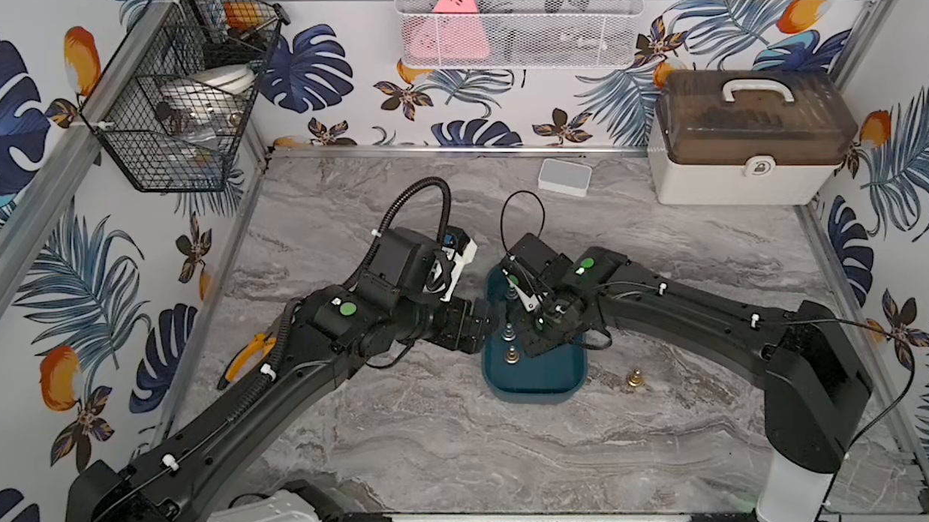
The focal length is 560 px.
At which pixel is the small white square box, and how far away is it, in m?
(567, 177), 1.174 m
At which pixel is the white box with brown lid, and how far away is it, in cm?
(707, 149), 104.3 cm
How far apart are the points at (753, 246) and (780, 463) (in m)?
0.60
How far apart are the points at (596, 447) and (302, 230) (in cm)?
67.8
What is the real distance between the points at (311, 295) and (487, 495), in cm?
43.6
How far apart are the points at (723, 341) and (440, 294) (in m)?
0.34
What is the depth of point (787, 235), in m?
1.11
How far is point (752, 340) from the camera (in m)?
0.50
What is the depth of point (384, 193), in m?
1.18
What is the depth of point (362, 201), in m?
1.16
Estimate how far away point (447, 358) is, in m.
0.94
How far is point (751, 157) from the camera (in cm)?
101.4
